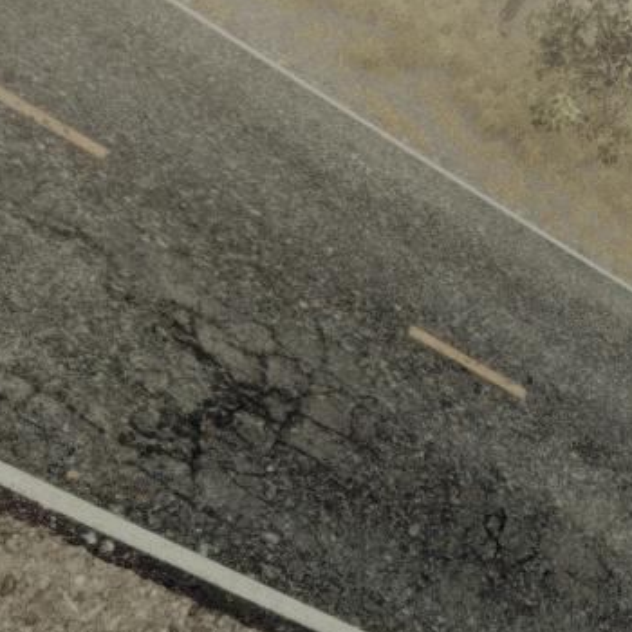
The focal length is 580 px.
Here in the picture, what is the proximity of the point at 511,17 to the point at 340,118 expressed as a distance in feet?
22.4

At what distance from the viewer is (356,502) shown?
5.65 m

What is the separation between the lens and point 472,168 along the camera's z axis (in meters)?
10.5

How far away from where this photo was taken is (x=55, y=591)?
4243 mm

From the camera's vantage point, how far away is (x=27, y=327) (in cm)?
515

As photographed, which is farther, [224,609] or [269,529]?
[269,529]

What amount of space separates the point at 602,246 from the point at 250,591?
364 inches

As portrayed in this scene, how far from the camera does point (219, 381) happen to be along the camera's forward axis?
570cm

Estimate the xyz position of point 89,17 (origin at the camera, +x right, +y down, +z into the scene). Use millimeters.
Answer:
(-2987, -3830, 7883)

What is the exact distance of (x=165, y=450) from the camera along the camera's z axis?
5094 mm

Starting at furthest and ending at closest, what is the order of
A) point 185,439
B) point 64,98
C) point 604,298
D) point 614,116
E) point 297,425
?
point 614,116 > point 604,298 > point 64,98 > point 297,425 > point 185,439

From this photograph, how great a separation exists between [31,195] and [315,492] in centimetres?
415

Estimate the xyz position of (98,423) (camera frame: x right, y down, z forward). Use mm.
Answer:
(-1954, 976, 4965)

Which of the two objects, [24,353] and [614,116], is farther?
[614,116]

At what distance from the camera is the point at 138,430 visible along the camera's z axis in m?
5.09

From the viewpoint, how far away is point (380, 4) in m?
12.1

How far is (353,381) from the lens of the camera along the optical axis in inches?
253

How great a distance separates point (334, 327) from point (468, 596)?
125 inches

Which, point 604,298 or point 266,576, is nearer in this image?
point 266,576

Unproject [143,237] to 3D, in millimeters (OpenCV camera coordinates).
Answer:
(-1871, -807, 6242)

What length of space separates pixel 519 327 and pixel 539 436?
166 cm

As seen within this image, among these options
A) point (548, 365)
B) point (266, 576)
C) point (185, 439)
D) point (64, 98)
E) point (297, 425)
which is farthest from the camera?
point (548, 365)

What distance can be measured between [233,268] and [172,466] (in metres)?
2.44
